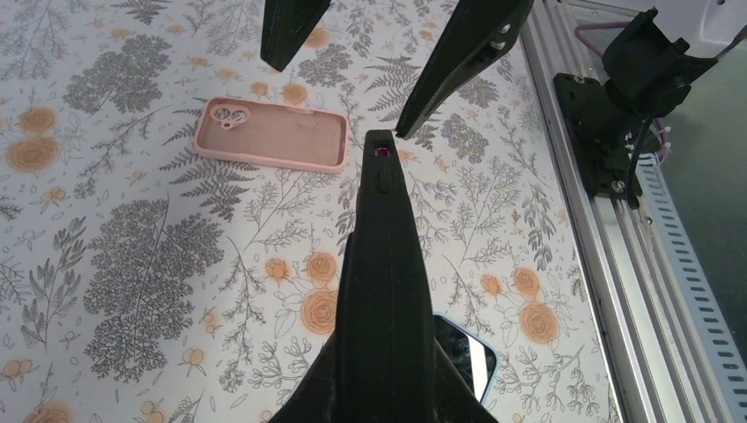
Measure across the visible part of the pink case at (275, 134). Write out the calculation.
Actual size ≈ 15.3 cm
Edges: (199, 124), (346, 144)
Size in the image = √((346 - 199)² + (144 - 124)²) = 148 px
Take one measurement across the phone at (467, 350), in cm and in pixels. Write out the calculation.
Actual size ≈ 6.6 cm
Edges: (443, 315), (490, 382)
Size in the image = √((490 - 443)² + (382 - 315)²) = 82 px
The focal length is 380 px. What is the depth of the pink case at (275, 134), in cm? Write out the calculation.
Distance from the camera = focal length · actual size / size in the image = 380 · 15.3 / 148 = 39.3 cm
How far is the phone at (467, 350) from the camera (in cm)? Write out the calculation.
Distance from the camera = focal length · actual size / size in the image = 380 · 6.6 / 82 = 30.6 cm
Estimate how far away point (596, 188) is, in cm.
44.4
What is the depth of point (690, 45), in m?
0.346
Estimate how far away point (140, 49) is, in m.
0.432
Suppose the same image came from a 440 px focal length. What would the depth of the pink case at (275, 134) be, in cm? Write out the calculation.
Distance from the camera = focal length · actual size / size in the image = 440 · 15.3 / 148 = 45.5 cm
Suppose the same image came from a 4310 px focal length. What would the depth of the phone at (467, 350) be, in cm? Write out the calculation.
Distance from the camera = focal length · actual size / size in the image = 4310 · 6.6 / 82 = 346.9 cm
